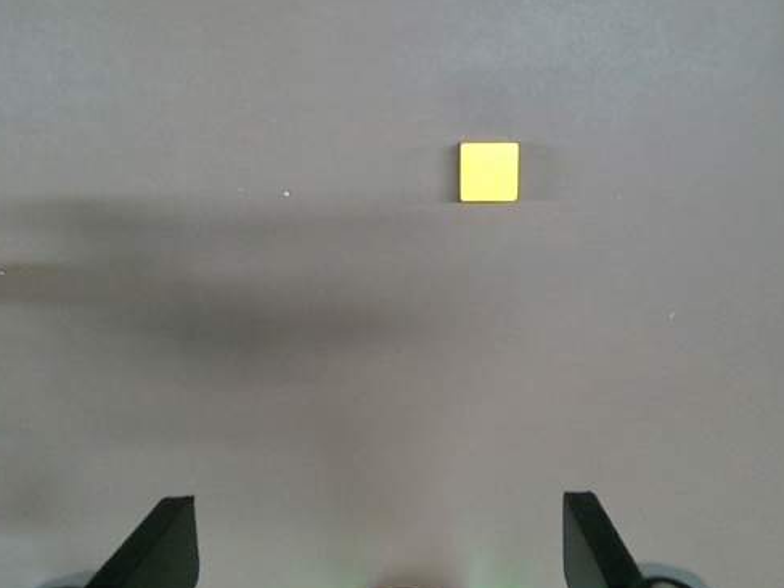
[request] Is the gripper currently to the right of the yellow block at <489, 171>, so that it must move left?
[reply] No.
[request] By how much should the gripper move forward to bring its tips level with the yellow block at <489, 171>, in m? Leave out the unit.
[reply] 0.393
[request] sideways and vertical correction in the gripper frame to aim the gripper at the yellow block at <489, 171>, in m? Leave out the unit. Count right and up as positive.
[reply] 0.073, 0.109
